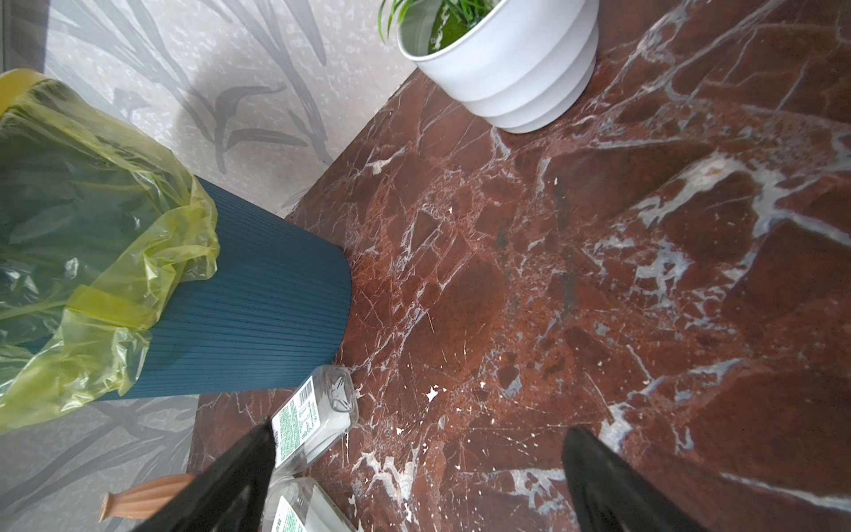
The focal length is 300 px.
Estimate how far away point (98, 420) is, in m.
0.637
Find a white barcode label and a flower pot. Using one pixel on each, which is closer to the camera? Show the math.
White barcode label: pixel (297, 418), depth ≈ 32.6 cm
Flower pot: pixel (518, 69), depth ≈ 19.2 cm
Depths: 19.2 < 32.6
Answer: flower pot
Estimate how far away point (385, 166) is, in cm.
41.0
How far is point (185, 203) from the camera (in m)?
0.251
